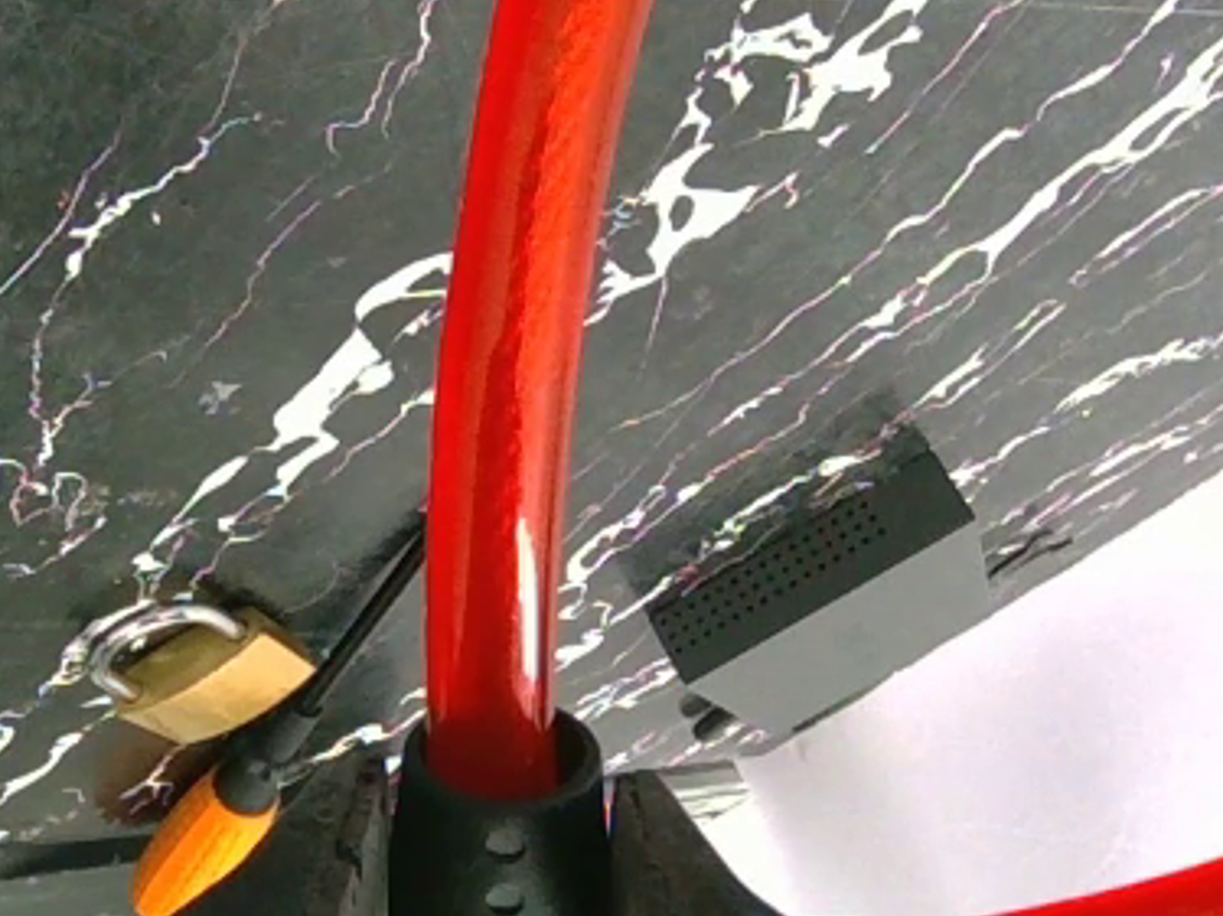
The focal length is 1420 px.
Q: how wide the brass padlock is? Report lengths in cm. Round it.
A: 5 cm
